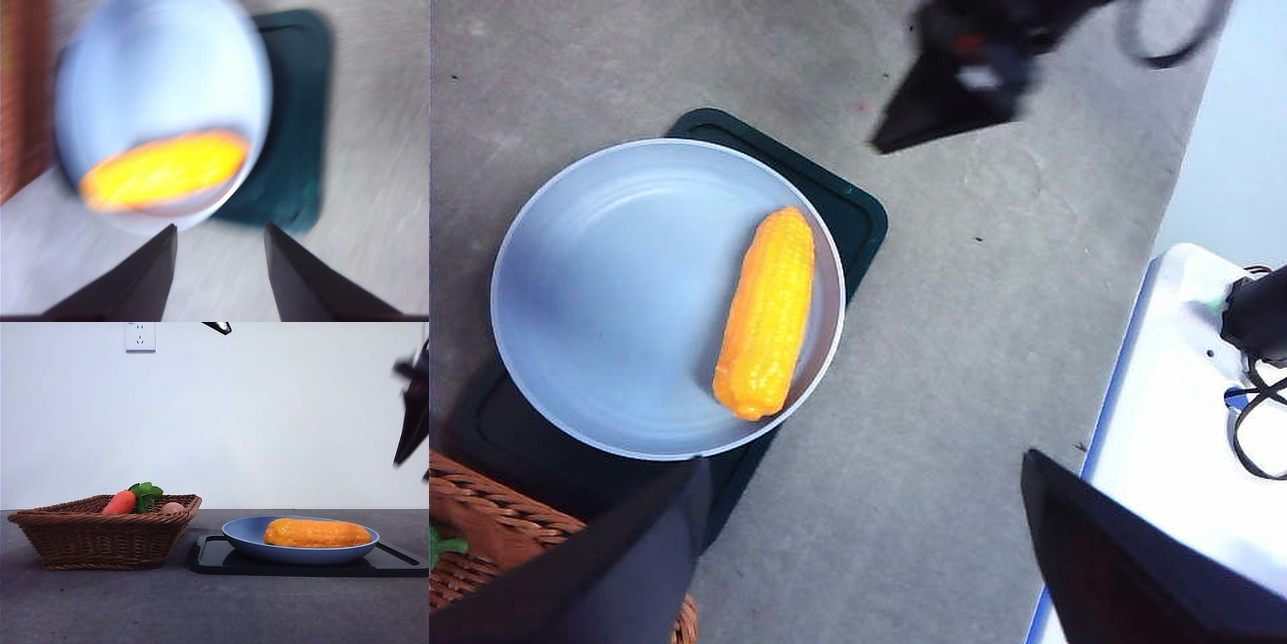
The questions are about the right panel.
What lateral offset do the fingertips have to make up to be aligned with the corn at (765, 312)? Use centimeters. A rough figure will do.
About 6 cm to the left.
what's the forward distance to the corn at (765, 312) from the fingertips along the gripper's axis
Use centimeters. A rough figure will do.
Around 23 cm forward.
